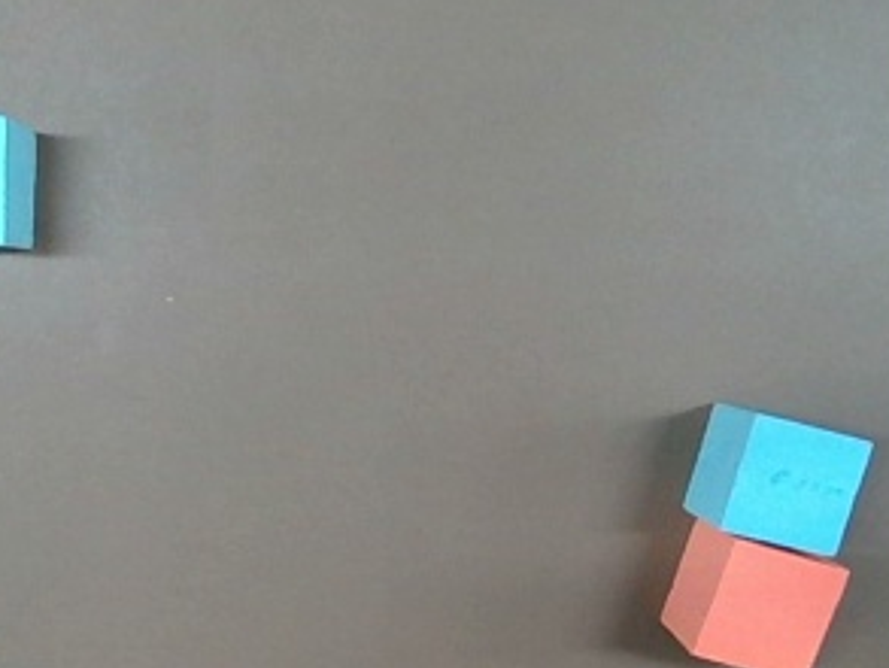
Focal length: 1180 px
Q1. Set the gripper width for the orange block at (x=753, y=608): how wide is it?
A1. 7.6 cm.

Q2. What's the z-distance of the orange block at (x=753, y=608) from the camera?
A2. 57.7 cm.

